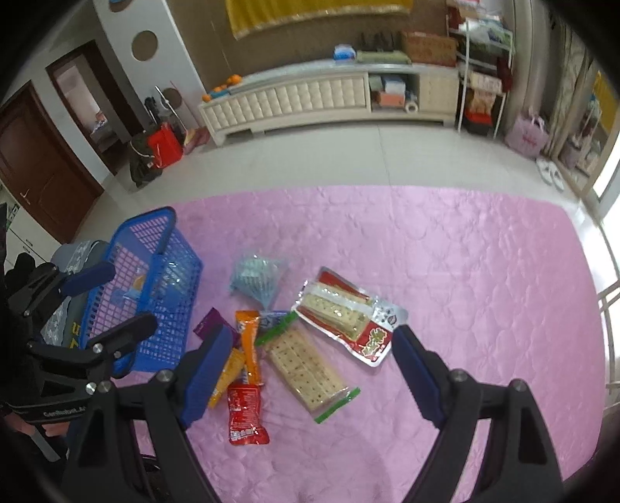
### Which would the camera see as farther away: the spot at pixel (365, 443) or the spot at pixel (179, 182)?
the spot at pixel (179, 182)

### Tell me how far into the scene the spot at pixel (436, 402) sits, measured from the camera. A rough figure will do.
Close to 6 cm.

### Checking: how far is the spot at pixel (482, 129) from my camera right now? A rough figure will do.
The depth is 104 cm.

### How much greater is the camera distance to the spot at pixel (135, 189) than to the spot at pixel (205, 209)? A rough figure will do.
Estimated 111 cm.

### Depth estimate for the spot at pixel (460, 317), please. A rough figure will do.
It's 28 cm away.

